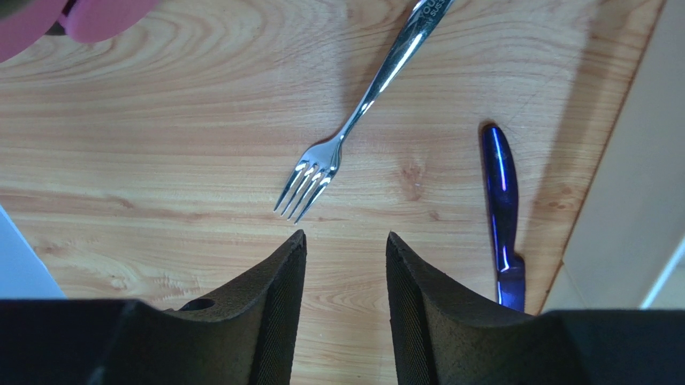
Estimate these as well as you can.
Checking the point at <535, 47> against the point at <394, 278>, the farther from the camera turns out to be the point at <535, 47>.
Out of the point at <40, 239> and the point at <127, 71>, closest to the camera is the point at <127, 71>.
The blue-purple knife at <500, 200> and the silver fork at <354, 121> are 10.0 cm apart.
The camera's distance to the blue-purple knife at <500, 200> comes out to 20.9 cm.
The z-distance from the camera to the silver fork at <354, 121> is 19.7 cm.
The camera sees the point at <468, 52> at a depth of 17.2 cm.
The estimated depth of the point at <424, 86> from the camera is 18.4 cm.
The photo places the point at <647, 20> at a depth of 15.5 cm.
